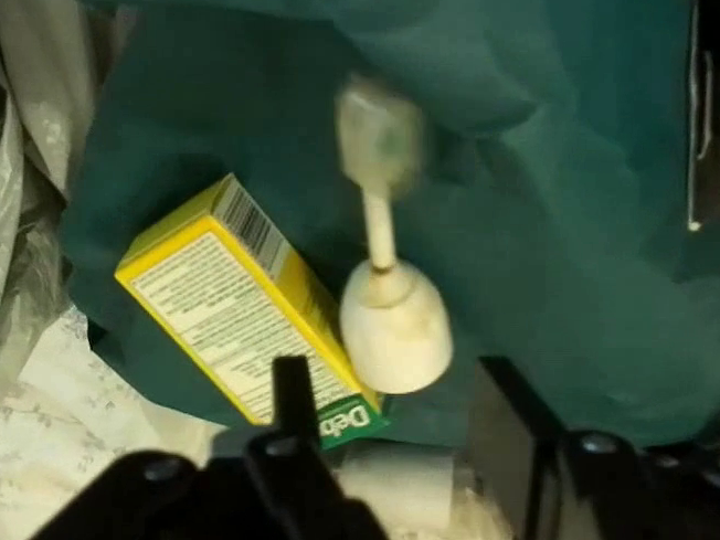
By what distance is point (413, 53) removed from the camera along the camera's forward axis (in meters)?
0.174

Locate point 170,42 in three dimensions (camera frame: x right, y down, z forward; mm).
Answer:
(-58, -69, 244)

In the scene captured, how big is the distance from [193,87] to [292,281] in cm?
7.1

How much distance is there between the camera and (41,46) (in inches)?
11.18

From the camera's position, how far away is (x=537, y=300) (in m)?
0.247

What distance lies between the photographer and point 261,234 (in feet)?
0.888

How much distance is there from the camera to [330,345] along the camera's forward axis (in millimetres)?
281

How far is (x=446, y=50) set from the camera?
0.578ft

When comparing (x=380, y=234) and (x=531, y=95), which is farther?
(x=380, y=234)

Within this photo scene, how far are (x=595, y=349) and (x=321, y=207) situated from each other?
0.326 feet

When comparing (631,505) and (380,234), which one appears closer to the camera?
(631,505)

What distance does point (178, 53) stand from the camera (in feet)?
0.804

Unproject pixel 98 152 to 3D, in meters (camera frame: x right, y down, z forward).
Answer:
(-0.091, -0.041, 0.275)

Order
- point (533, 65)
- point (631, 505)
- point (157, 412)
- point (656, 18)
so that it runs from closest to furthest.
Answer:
point (631, 505) < point (533, 65) < point (656, 18) < point (157, 412)

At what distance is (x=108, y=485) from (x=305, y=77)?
6.07 inches

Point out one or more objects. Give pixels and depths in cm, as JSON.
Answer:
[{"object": "teal bag", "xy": [565, 170], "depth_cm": 20.6}, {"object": "yellow box", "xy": [235, 309], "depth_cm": 27.2}]

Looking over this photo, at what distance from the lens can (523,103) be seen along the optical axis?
0.623 ft

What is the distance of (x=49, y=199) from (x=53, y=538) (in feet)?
0.827
